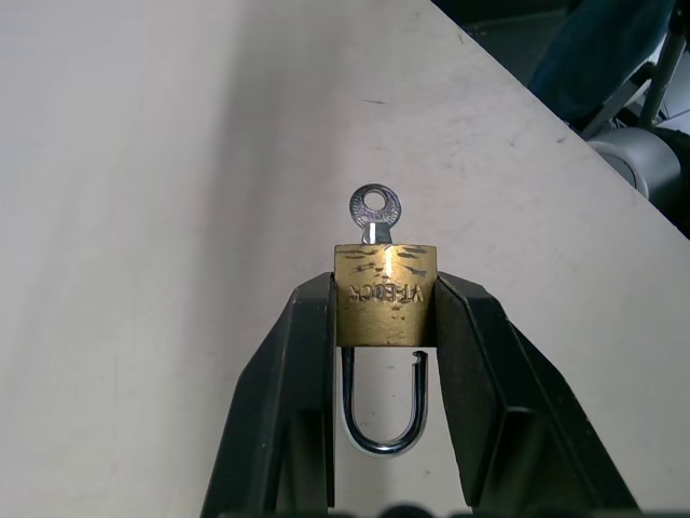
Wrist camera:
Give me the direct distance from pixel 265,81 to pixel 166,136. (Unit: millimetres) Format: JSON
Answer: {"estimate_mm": 63}
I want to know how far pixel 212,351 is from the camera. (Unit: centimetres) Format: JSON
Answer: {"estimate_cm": 17.7}
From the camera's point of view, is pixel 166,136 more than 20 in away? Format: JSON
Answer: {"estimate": false}
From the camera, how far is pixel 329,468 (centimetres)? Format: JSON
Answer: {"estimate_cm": 6.9}
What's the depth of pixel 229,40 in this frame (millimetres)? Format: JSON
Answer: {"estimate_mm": 257}
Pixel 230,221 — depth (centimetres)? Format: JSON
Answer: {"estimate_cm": 20.2}
